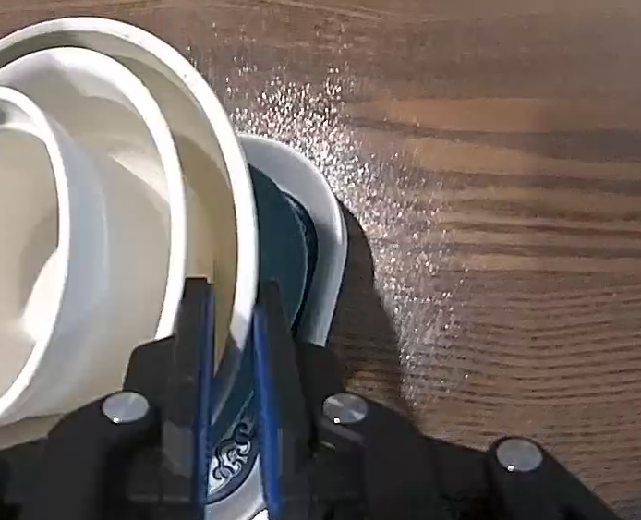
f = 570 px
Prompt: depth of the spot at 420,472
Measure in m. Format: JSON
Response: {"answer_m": 0.073}

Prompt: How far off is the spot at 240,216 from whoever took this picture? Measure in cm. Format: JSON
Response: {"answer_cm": 12.1}

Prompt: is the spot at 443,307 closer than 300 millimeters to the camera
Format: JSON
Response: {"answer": true}

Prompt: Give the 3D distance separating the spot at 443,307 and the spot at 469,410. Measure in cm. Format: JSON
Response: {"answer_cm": 3.7}

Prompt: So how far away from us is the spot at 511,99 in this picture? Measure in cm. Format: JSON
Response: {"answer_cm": 21.1}

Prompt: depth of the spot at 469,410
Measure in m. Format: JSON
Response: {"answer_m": 0.185}

